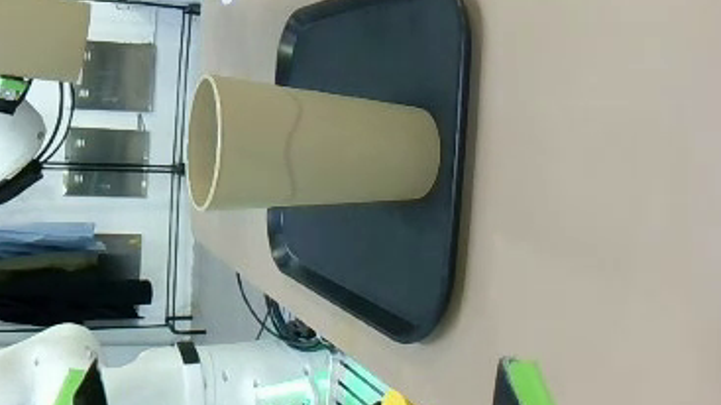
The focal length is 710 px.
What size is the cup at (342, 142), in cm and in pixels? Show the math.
True size ≈ 17.0 cm
Endpoints: (189, 142), (439, 142)
Size in the image = 439 − 189 = 250 px
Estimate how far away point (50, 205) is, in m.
3.987
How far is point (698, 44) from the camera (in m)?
0.281
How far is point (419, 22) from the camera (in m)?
0.503
